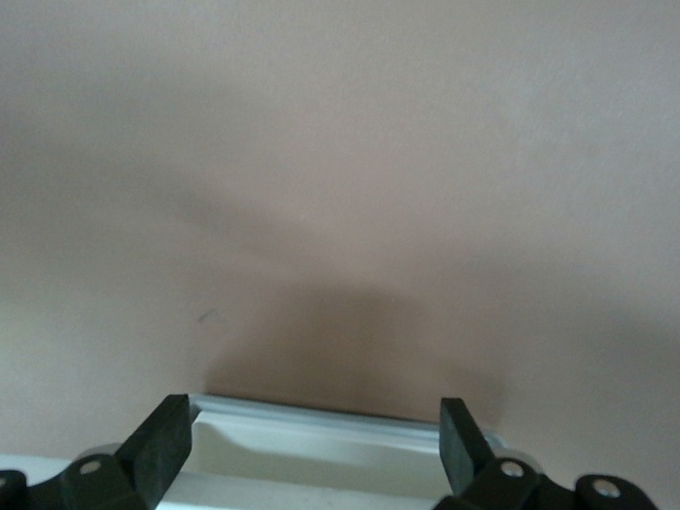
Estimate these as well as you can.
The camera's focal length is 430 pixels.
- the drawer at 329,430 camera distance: 14.3 inches
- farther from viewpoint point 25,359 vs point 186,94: point 25,359
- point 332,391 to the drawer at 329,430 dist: 1.3 inches
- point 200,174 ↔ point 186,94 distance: 2.2 inches
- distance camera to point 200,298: 14.0 inches
